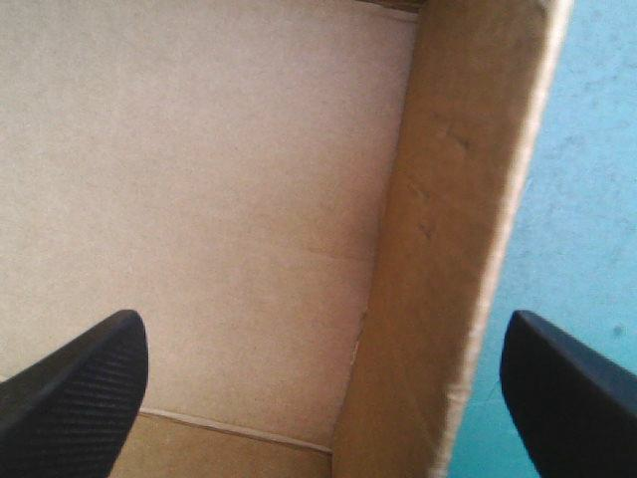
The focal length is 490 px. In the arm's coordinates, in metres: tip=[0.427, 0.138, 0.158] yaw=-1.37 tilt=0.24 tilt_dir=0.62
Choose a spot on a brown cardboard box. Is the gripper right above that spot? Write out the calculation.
Brown cardboard box: at (200, 158)
Where the gripper would land: (339, 269)
Gap right in the picture ≈ -0.055 m
Gap up in the picture ≈ 0.042 m
Picture right, in the arm's axes = (cos(yaw), sin(yaw)) = (cos(-1.37), sin(-1.37)) = (0.199, -0.980)
Picture up, in the arm's axes = (-sin(yaw), cos(yaw)) = (0.980, 0.199)
Move = gap right · picture right + gap up · picture up = -0.055 · (0.199, -0.980) + 0.042 · (0.980, 0.199) = (0.030, 0.062) m
New position = tip + move = (0.427, 0.138) + (0.030, 0.062) = (0.457, 0.200) m
Length of the move = √(0.030² + 0.062²) = 0.069 m
Lined up (within 0.02 m)? 0.069 ≥ 0.02, so no
